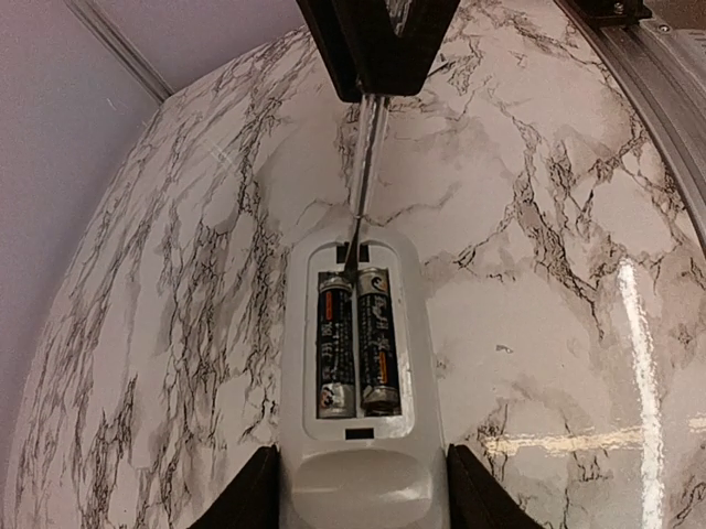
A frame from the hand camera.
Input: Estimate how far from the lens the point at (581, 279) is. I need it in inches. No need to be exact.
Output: I'd estimate 6 inches.
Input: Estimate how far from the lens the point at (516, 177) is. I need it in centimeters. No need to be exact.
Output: I'd say 20 centimeters.
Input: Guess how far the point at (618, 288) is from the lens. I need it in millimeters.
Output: About 145 millimeters from the camera.
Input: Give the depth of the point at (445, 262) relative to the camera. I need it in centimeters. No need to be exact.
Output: 19 centimeters or so.
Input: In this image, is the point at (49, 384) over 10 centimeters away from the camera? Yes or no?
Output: yes
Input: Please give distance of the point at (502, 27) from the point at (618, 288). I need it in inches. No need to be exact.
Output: Roughly 11 inches in a straight line.
